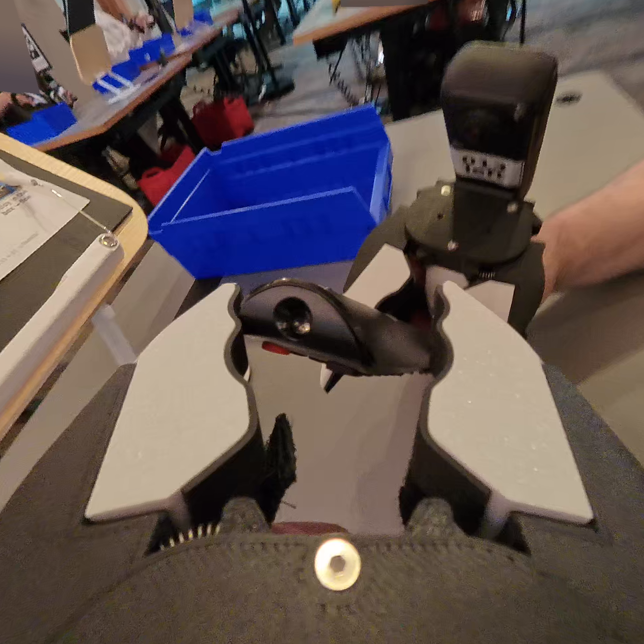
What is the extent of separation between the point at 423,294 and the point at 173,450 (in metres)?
0.196

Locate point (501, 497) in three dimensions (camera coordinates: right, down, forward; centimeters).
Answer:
(3.0, 2.9, 6.0)

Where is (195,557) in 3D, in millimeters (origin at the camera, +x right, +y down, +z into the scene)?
(-17, 32, 51)

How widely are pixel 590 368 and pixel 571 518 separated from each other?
0.277 metres

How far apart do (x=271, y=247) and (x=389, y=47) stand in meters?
1.525

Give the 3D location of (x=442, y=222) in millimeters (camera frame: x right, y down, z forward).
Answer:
(73, -60, 214)

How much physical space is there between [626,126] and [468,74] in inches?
18.49

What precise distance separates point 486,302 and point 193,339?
0.498 feet

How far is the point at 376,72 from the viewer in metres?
2.952

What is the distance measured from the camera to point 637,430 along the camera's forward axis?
0.240m

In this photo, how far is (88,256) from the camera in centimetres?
26.2

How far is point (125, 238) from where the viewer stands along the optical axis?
308mm

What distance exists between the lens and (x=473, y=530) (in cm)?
6.7

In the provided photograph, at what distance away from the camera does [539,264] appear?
7.47 inches

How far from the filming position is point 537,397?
7.7 centimetres

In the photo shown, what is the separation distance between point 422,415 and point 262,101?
4392mm

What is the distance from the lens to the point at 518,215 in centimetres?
20.2

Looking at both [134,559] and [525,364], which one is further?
[525,364]

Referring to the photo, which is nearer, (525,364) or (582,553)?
(582,553)

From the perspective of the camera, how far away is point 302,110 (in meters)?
3.210

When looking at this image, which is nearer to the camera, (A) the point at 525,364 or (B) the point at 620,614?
(B) the point at 620,614
